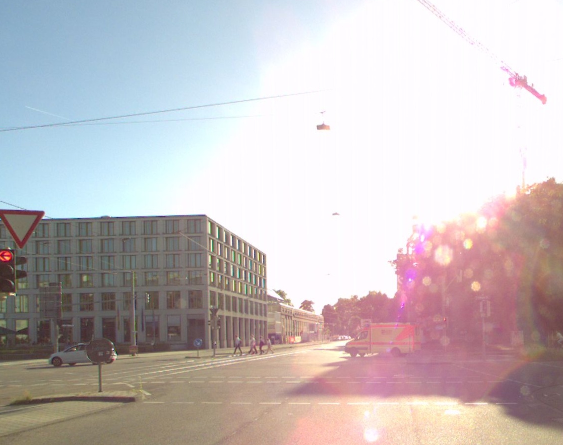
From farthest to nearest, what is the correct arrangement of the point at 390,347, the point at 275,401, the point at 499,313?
the point at 499,313 > the point at 390,347 > the point at 275,401

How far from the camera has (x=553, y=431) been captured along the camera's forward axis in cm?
672

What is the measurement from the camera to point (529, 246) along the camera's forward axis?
43124mm

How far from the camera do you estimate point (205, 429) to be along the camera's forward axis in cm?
808

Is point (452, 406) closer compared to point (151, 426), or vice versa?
point (151, 426)

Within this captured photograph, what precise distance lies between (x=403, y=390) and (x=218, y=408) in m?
5.28

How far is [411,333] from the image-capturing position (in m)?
35.4

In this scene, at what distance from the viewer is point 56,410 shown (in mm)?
10775

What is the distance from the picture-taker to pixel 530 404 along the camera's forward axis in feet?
31.0

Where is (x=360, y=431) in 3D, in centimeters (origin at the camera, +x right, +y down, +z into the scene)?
(124, 328, 725)

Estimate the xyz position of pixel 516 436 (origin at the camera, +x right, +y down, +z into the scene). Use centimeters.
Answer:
(353, 312, 631)

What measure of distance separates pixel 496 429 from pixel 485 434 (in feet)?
1.56

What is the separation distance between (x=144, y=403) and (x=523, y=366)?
1565 cm

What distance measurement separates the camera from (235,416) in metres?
9.20

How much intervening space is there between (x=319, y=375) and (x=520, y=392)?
8.58m

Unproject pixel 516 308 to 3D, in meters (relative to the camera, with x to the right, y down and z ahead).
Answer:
(22.16, 7.49, 41.82)

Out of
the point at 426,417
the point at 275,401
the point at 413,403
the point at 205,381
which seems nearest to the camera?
the point at 426,417

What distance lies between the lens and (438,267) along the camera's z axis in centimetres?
4241

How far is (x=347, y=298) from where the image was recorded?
258 feet

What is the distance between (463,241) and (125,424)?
38823 mm

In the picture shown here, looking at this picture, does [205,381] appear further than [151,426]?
Yes

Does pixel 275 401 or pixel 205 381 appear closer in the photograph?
pixel 275 401

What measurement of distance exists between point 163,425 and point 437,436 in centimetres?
491
